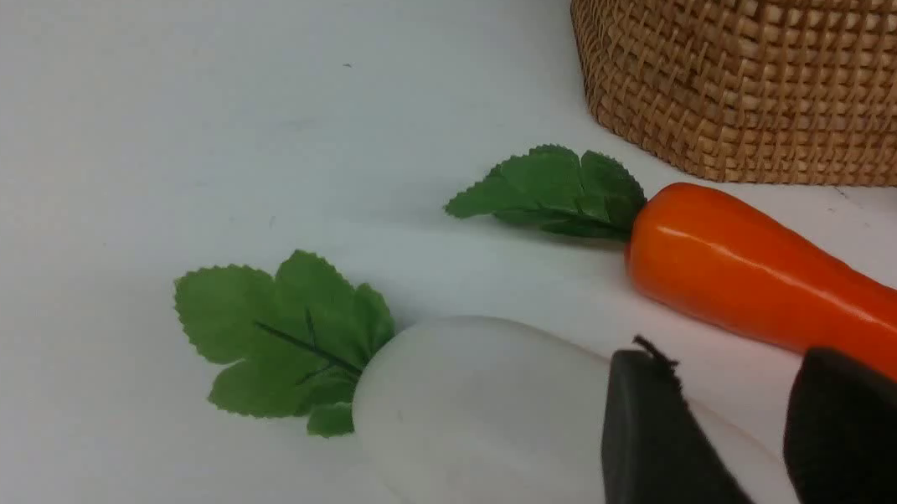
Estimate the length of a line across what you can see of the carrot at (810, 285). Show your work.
Actual span ≈ 3.5 cm
Edges: (787, 349), (823, 250)
Apparent span = √((823 - 787)² + (349 - 250)²) = 105 px
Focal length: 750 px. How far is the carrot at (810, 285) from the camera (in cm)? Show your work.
Distance from the camera = focal length · actual span / apparent span = 750 · 3.5 / 105 = 25.0 cm
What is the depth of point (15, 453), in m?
0.218
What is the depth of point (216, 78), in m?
0.353
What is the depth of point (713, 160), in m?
0.313
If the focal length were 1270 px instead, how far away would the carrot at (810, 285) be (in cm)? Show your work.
Distance from the camera = focal length · actual span / apparent span = 1270 · 3.5 / 105 = 42.3 cm
